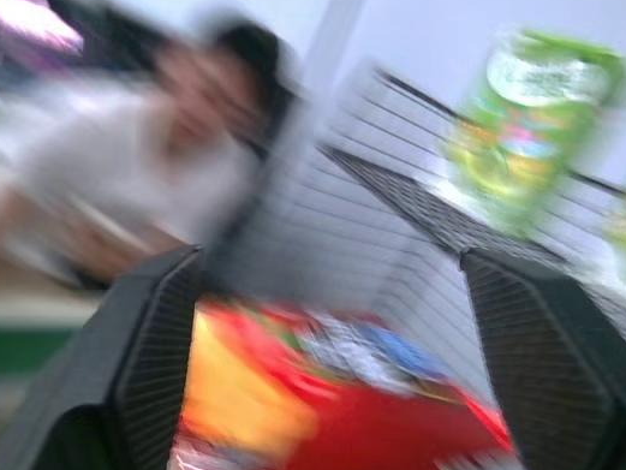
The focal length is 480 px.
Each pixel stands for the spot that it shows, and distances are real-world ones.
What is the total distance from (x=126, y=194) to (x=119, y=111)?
14.1 cm

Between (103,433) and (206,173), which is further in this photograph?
(206,173)

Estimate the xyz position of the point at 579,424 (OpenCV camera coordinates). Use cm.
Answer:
(3.6, 2.6, 6.5)

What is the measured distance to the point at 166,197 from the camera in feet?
2.848

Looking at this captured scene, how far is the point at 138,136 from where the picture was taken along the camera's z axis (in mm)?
797

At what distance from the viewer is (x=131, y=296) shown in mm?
73

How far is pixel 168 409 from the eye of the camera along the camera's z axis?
0.247 ft

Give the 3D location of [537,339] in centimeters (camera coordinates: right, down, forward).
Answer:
(3.4, 1.6, 7.4)

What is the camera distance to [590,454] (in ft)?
0.210

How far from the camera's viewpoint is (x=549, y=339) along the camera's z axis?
0.234 feet

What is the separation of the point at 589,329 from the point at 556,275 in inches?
0.53

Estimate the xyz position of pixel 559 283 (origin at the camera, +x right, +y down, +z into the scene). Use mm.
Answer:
(40, 8, 79)

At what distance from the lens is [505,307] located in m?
0.086

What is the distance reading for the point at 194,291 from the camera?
0.094 m

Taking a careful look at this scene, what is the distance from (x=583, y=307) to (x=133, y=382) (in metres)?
0.067

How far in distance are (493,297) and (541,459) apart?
0.094ft

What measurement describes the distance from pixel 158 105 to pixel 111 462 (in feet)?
2.710

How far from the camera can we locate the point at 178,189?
882 millimetres

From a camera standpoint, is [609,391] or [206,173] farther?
[206,173]

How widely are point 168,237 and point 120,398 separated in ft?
2.833
